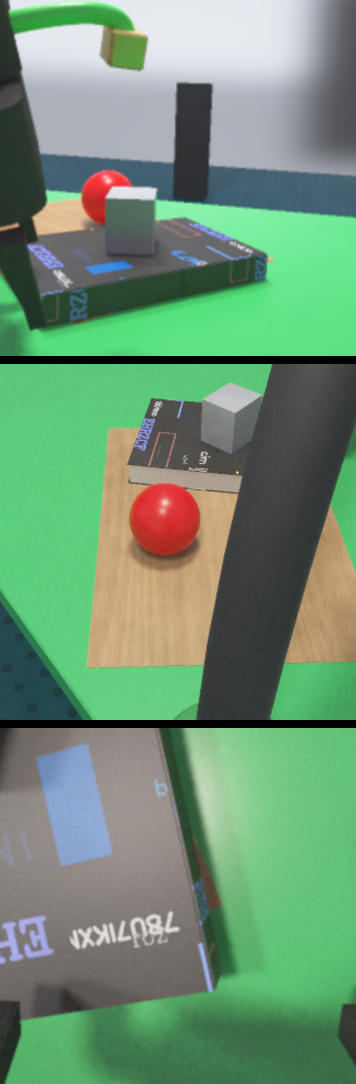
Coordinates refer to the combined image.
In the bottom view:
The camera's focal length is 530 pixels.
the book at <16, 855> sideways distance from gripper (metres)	0.052 to the left
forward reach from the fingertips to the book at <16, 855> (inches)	1.3
